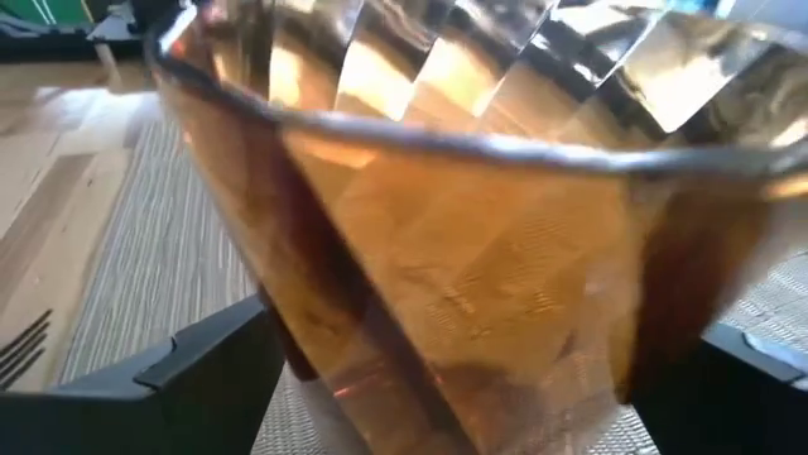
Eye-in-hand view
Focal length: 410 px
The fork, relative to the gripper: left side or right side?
left
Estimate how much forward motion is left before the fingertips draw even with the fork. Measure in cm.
about 2.5 centimeters
